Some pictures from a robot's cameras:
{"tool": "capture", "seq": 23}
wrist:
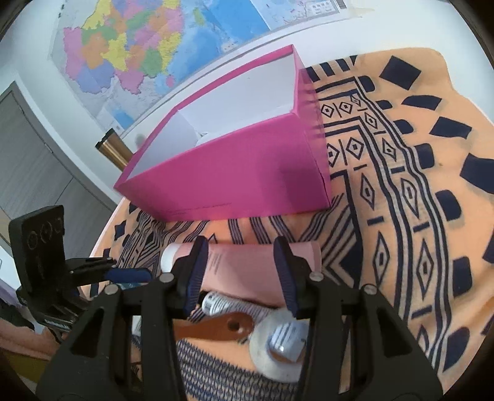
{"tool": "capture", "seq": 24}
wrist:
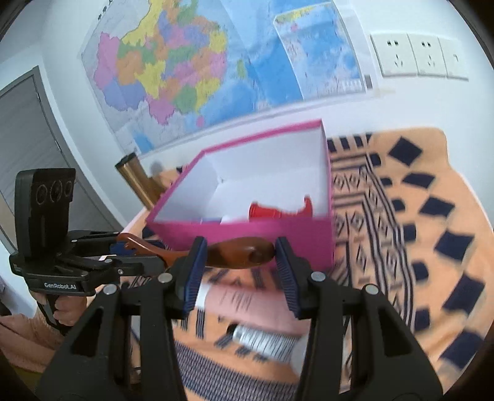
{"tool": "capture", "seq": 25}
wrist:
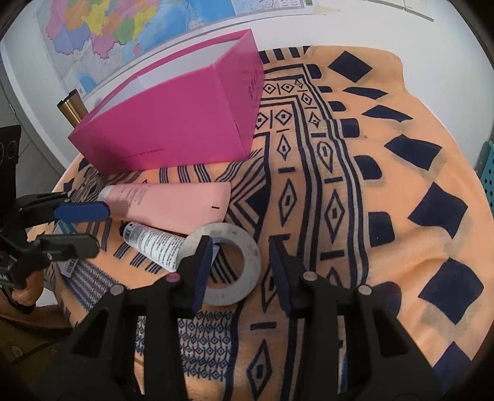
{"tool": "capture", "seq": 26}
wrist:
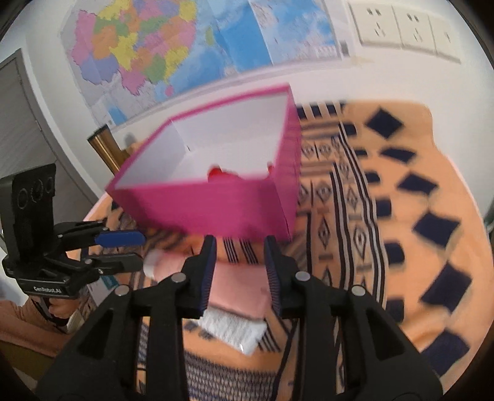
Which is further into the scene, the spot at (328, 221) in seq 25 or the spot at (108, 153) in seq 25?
the spot at (108, 153) in seq 25
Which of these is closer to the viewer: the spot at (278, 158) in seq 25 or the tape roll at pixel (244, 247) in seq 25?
the tape roll at pixel (244, 247) in seq 25
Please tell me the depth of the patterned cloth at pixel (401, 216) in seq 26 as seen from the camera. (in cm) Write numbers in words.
sixteen centimetres
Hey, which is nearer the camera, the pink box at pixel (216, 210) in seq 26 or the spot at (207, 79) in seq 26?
the pink box at pixel (216, 210) in seq 26
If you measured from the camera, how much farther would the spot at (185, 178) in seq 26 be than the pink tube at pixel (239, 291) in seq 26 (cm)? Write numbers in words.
twenty-two centimetres
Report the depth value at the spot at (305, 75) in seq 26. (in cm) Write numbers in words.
twenty-nine centimetres
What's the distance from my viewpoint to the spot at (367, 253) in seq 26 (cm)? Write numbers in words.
sixteen centimetres
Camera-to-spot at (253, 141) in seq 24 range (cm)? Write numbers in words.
thirty-nine centimetres
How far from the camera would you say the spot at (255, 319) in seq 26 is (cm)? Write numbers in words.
fifteen centimetres
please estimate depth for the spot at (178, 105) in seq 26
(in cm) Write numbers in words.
forty-five centimetres
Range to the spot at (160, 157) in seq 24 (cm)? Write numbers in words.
sixty-four centimetres
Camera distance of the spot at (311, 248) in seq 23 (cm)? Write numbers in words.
fourteen centimetres
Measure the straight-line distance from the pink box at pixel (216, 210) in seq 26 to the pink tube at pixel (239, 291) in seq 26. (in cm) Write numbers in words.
nine centimetres
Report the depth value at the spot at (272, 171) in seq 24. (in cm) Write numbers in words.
forty-three centimetres
